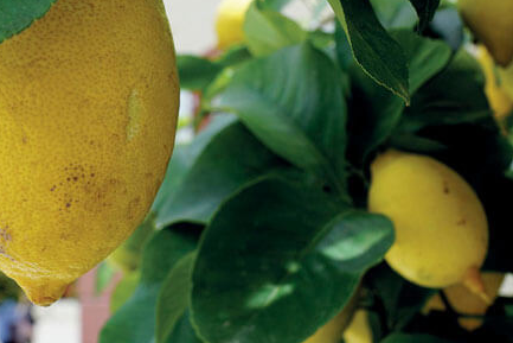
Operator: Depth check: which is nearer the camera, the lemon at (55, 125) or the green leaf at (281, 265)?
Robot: The lemon.
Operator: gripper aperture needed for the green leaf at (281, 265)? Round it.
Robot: 3 inches.
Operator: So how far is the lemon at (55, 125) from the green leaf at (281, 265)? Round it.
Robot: 7 inches.
